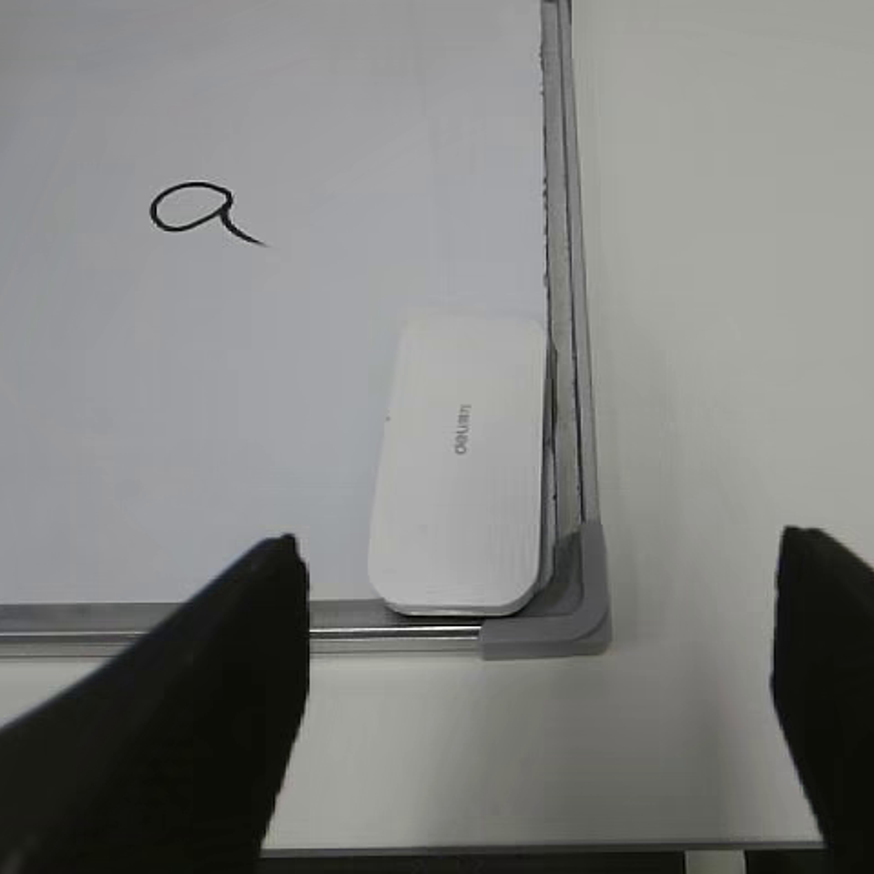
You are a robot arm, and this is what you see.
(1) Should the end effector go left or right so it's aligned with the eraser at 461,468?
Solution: left
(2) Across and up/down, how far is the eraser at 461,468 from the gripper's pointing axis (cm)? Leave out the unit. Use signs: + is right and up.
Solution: [-2.5, -8.8]
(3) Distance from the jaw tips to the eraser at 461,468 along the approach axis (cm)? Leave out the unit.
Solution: 19.7
